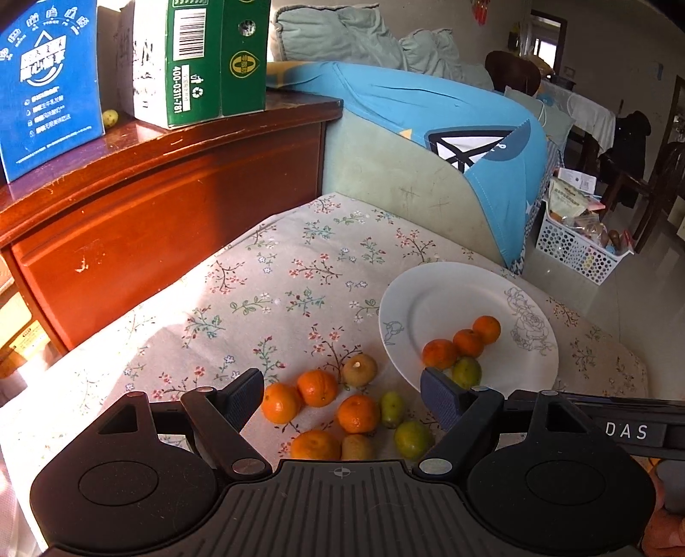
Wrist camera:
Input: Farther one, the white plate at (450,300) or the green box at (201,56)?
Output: Probably the white plate.
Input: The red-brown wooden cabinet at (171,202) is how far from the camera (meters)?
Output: Somewhere near 0.298m.
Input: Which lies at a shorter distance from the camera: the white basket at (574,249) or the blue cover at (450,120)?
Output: Looks like the blue cover.
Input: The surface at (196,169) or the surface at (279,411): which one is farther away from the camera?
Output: The surface at (196,169) is the farther one.
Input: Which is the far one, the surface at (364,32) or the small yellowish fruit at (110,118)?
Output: The surface at (364,32) lies farther out.
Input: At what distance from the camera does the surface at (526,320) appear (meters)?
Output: The camera is 0.326m from the surface at (526,320).
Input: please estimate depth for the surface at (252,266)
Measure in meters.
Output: I'd say 0.369m.
